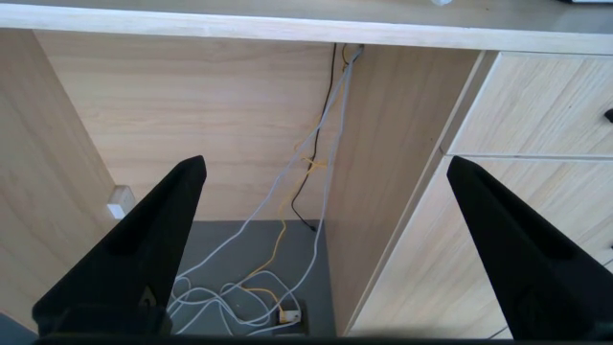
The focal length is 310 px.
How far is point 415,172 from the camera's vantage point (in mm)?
451

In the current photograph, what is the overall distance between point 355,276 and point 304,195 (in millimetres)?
410

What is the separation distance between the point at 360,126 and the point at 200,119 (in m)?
0.450

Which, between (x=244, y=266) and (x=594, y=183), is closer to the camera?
(x=594, y=183)

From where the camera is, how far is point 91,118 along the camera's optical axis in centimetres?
84.7

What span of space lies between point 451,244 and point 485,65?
11.78 inches

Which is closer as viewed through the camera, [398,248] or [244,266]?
[398,248]

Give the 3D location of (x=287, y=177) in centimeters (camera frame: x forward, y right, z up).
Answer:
(104.8, -6.6, 1.7)

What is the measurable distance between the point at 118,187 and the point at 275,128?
56.1 cm

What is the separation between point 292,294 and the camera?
1.048 meters

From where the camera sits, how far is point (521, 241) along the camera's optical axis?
0.279 ft

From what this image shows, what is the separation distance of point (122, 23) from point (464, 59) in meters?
0.315

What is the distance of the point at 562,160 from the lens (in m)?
0.331

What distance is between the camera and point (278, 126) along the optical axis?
0.899 m

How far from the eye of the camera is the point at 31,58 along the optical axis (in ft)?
2.231

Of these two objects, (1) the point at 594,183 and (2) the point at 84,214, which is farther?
(2) the point at 84,214

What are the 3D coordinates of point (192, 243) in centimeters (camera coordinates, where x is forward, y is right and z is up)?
(115.2, -41.8, -22.1)

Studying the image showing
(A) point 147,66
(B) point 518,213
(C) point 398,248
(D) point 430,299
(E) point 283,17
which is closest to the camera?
(B) point 518,213

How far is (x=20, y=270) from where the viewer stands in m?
0.661

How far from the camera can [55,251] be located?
2.474 ft

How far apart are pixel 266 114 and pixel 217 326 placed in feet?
2.199

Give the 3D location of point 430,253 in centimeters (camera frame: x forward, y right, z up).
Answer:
(52.5, 20.3, -11.6)

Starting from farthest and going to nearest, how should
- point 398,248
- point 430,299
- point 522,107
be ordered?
point 430,299
point 398,248
point 522,107
